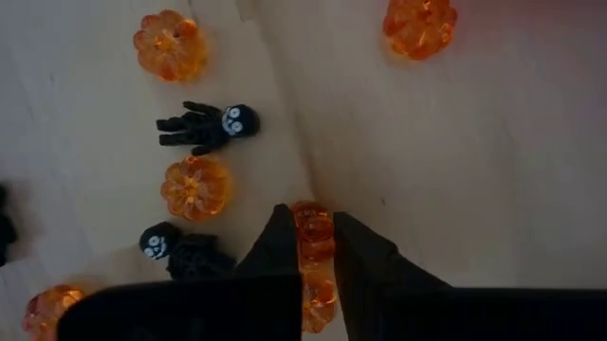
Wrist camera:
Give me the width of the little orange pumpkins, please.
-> 2.6 cm.
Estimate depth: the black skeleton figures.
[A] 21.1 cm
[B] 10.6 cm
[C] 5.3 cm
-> B
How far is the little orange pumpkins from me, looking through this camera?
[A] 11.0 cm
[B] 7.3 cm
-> A
